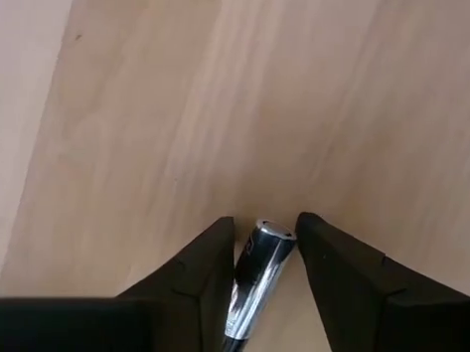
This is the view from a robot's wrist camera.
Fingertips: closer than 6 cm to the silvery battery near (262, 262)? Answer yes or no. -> yes
